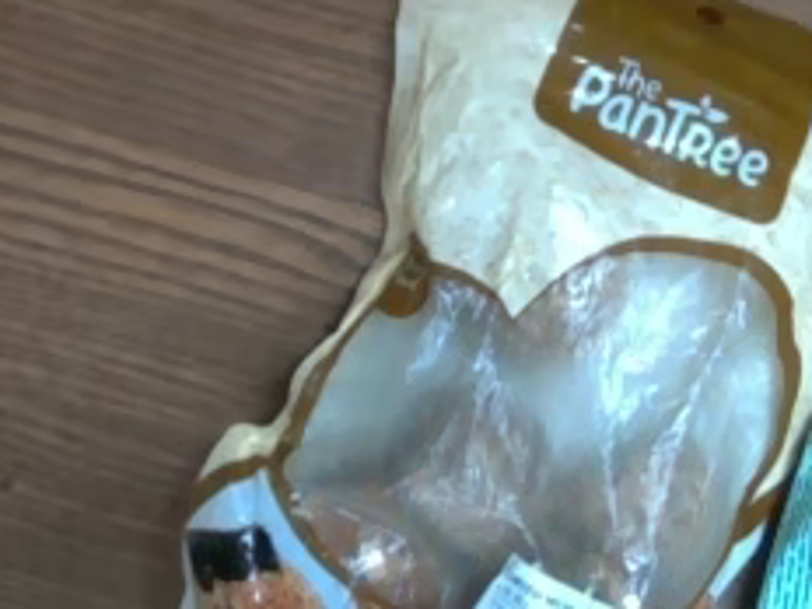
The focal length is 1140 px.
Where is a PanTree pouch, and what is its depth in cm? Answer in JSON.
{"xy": [470, 533], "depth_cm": 27.8}
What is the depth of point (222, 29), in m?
0.308
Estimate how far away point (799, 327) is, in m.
0.299
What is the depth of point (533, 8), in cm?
29.1
